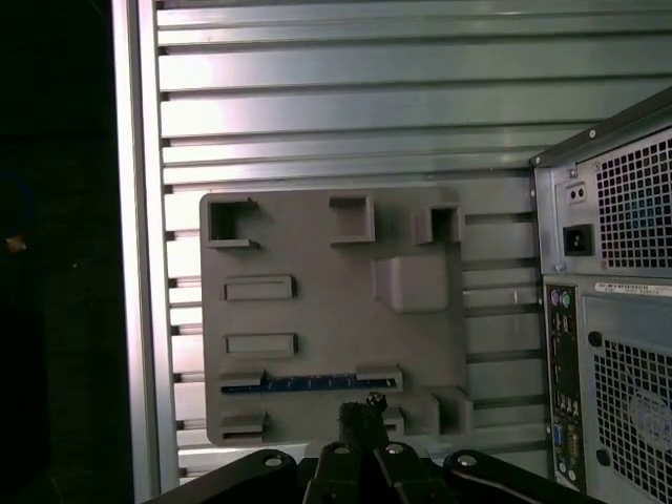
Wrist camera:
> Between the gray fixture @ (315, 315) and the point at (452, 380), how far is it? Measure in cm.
12.7 cm
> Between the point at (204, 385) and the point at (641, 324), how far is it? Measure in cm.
31.4 cm
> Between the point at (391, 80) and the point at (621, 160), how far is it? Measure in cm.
18.7 cm
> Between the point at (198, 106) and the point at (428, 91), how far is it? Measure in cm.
19.8 cm
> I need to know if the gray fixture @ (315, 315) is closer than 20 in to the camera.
yes
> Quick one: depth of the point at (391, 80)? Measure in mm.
358 mm
